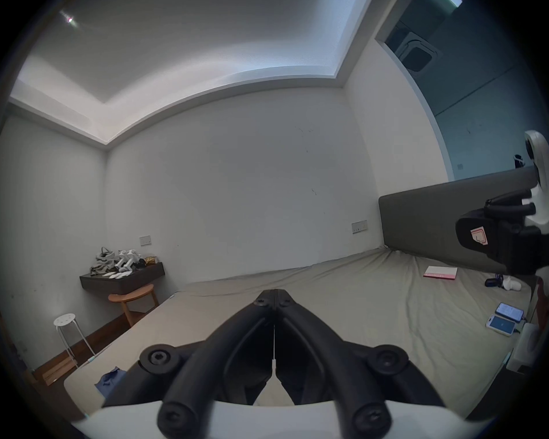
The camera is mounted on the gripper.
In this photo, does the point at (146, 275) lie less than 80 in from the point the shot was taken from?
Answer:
yes
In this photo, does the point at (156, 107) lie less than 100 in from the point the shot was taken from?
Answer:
yes
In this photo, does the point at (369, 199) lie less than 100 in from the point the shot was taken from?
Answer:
yes
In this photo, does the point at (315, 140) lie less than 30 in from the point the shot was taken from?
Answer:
no
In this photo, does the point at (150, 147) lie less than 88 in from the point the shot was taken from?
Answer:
yes
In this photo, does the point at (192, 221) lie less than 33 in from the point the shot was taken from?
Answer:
no
